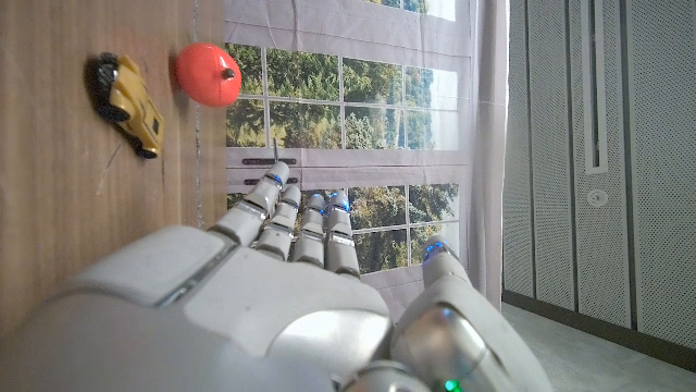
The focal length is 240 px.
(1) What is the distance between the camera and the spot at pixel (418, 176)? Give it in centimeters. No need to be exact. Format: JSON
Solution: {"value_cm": 71}
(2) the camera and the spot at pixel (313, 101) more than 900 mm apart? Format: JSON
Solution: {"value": false}
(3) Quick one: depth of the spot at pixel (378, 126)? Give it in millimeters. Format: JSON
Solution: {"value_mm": 674}
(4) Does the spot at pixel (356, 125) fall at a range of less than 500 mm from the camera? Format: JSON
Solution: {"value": false}
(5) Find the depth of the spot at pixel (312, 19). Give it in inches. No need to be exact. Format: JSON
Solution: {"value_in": 24}
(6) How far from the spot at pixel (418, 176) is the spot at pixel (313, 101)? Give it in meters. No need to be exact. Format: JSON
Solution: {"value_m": 0.35}
